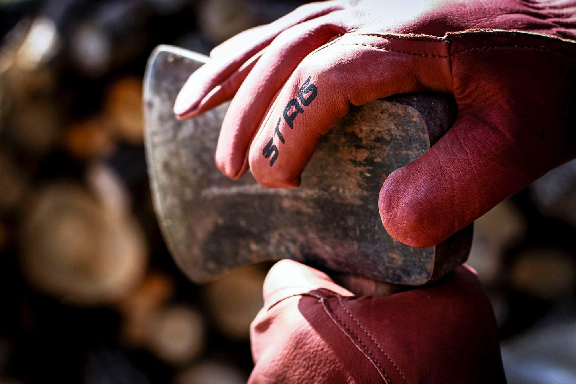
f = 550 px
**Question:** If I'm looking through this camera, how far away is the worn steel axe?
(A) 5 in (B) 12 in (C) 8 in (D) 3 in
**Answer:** B

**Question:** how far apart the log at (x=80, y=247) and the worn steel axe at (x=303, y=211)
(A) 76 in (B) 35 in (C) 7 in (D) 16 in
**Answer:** D

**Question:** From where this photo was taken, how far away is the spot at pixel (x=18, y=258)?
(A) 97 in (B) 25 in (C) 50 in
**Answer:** B

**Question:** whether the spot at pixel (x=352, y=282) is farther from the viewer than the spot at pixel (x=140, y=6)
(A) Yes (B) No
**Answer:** B

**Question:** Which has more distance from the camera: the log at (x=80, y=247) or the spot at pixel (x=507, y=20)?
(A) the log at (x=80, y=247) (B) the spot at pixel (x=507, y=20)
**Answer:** A

